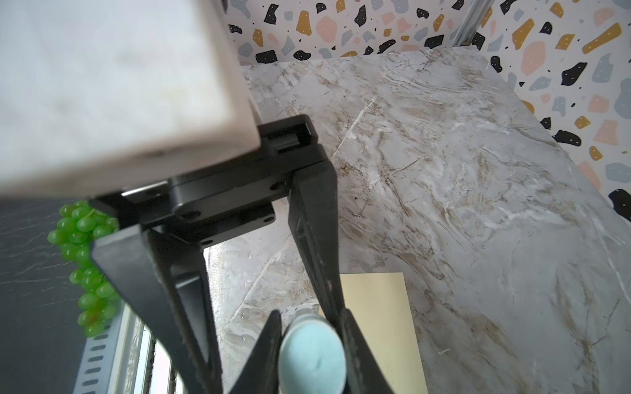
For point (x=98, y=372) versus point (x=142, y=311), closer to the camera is point (x=142, y=311).
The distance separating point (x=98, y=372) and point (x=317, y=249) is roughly 362 mm.
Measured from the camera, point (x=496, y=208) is 389 mm away.
